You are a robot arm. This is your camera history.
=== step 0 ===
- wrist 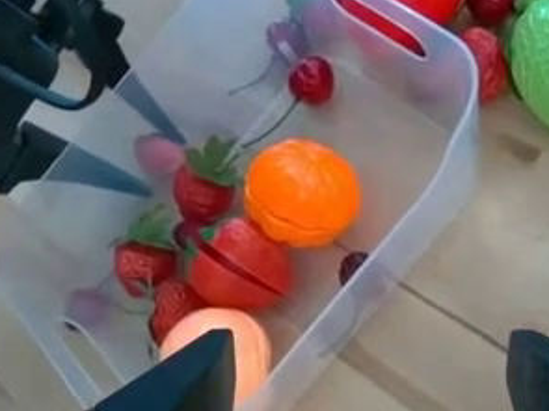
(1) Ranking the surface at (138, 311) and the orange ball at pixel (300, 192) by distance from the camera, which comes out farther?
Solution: the surface at (138, 311)
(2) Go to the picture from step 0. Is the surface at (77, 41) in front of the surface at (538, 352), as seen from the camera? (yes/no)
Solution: no
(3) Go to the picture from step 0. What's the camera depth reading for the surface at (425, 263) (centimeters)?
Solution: around 27.4 cm
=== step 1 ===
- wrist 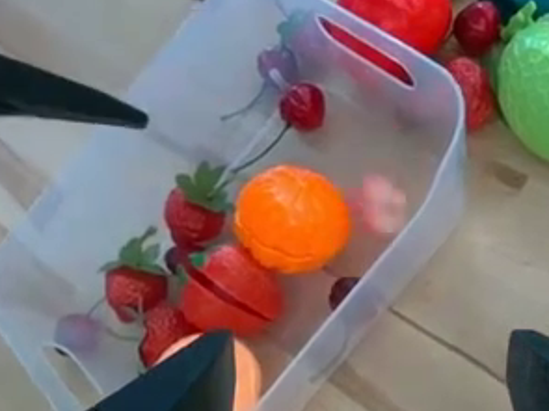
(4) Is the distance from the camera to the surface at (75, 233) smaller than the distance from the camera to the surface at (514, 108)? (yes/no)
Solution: no
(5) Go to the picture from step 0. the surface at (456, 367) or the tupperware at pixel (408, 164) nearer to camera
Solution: the surface at (456, 367)
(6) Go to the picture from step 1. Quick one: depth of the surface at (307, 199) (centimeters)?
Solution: around 26.7 cm
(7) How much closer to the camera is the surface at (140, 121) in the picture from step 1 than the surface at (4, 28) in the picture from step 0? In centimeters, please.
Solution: 4.6 cm
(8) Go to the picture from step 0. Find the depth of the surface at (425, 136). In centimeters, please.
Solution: around 29.4 cm
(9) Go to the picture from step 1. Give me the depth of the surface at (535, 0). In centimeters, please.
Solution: around 28.3 cm
